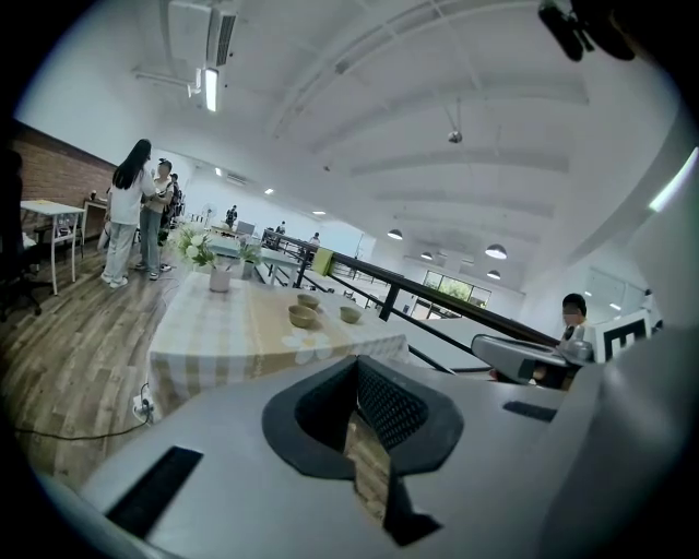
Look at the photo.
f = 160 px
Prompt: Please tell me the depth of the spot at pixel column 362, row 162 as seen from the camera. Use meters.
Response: 3.618 meters

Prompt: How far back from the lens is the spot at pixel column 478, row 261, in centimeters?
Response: 524.2 centimeters

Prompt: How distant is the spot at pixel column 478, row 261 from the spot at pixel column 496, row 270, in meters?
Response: 0.711 meters

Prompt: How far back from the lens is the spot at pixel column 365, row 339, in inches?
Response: 25.3 inches

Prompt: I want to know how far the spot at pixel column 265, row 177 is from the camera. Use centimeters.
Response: 330.7 centimeters

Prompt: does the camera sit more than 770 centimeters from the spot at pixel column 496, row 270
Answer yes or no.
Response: No

